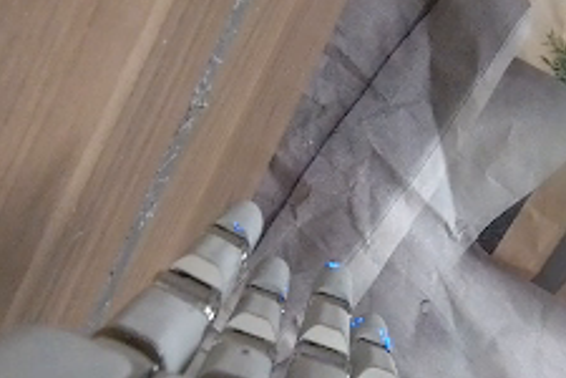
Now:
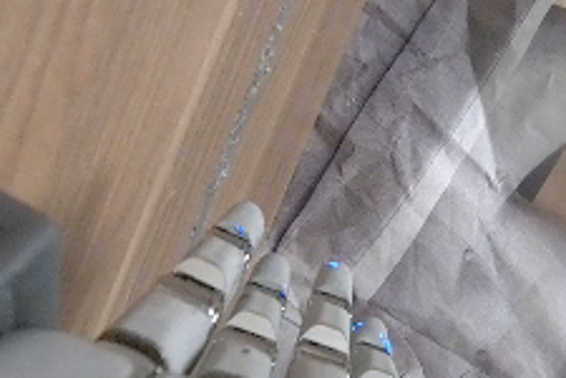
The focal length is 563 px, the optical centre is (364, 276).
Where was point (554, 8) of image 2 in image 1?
[516, 61]
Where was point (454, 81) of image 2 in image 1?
[415, 128]
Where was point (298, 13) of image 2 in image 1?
[242, 48]
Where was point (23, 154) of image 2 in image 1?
out of view
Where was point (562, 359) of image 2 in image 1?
out of view
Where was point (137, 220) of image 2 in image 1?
[26, 266]
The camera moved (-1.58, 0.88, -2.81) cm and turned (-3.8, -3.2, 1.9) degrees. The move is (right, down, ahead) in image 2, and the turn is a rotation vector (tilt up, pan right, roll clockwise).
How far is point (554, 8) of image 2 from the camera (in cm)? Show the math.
Match in image 1: (516, 61)
Lens distortion: small, but non-square pixels can throw off triangulation
Estimated depth ≈ 55.1 cm
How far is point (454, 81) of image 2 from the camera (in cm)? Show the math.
Match in image 1: (415, 128)
Lens distortion: small, but non-square pixels can throw off triangulation
Estimated depth ≈ 59.4 cm
